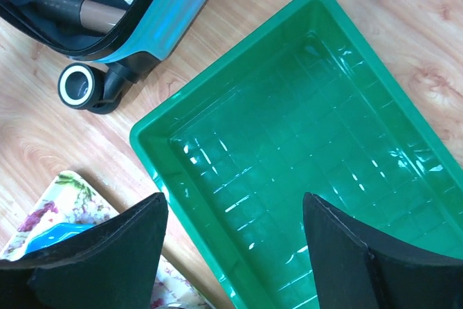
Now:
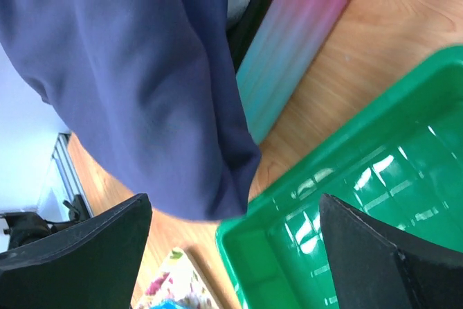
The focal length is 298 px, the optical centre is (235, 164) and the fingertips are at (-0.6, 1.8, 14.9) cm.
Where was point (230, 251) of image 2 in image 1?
[145, 148]
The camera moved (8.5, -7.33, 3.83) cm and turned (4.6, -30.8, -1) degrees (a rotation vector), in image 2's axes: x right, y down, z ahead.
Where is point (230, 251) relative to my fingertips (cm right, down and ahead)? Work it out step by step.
Match in image 1: (145, 148)
Lens distortion: small
With the camera's turn undone = (145, 148) rotated by (-4.6, 30.8, 1) degrees = (309, 172)
Parallax in x = 309 - 230 = 79 px
Pixels from centre = 309 - 235 = 74 px
Depth = (focal length * move right - pixels from centre * move ahead) / parallax = (298 * 8.5 - 74 * 3.83) / 79 = (2533 - 283.42) / 79 = 2249.58 / 79 = 28.5 cm
Right of the camera = (x - centre x) * depth / focal length = (230 - 235) * 28.5 / 298 = -0.5 cm
Down from the camera = (y - centre y) * depth / focal length = (251 - 164) * 28.5 / 298 = 8.3 cm
From the fingertips = (right, down, depth) - fingertips = (-0.5, 8.3, 28.5) - (-0.6, 1.8, 14.9) = (0.1, 6.5, 13.6) cm
Between the fingers? no
